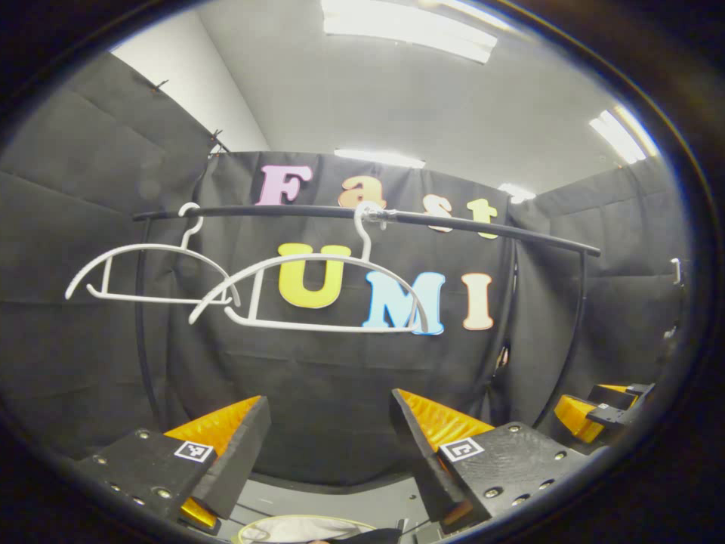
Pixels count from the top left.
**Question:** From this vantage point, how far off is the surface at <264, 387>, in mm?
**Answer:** 909 mm

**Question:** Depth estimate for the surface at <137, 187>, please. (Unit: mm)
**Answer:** 659 mm

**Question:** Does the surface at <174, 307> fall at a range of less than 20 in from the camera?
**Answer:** No

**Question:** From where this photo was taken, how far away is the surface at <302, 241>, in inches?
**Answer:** 44.2 in

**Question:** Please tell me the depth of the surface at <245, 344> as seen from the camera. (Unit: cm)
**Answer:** 93.7 cm

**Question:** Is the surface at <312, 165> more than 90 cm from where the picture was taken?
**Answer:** Yes

